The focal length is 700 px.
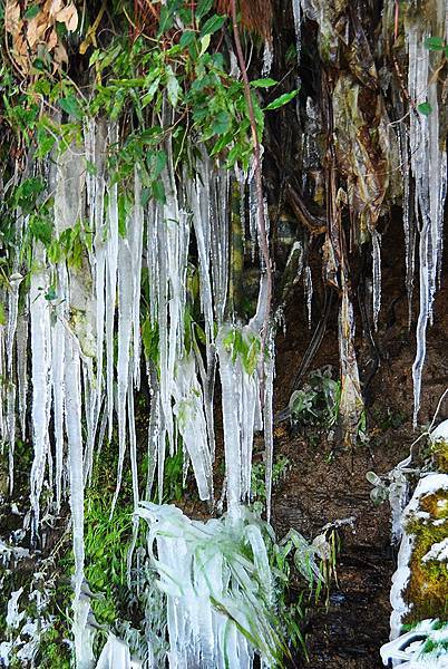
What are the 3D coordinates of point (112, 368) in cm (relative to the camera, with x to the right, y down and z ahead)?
(-40, 12, 248)

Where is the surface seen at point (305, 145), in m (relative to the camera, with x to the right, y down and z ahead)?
(0.30, -0.69, 2.54)

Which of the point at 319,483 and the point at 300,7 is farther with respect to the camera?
the point at 319,483

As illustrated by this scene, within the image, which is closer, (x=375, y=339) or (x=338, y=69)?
(x=338, y=69)

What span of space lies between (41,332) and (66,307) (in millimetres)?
132

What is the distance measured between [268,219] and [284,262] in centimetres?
25

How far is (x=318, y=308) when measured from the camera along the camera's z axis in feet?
10.2

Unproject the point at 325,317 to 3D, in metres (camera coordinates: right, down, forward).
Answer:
(0.44, -0.08, 3.04)

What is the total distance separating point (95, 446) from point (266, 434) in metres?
1.19

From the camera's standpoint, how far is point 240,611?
7.89ft

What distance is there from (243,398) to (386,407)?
30.2 inches

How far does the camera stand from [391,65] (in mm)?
2152

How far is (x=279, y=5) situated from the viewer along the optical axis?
2.23 metres

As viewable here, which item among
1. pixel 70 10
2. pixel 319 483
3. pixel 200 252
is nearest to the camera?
pixel 70 10

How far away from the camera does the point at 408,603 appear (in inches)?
71.8

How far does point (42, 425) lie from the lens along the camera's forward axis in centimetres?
250

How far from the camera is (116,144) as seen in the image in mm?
2223

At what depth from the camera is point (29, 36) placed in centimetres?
204

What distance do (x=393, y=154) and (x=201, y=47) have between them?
753 mm

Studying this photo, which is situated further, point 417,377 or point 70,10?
point 417,377

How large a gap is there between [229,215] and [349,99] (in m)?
0.56

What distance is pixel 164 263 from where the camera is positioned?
242 cm

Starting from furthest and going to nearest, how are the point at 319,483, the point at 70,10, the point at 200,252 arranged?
the point at 319,483 > the point at 200,252 > the point at 70,10
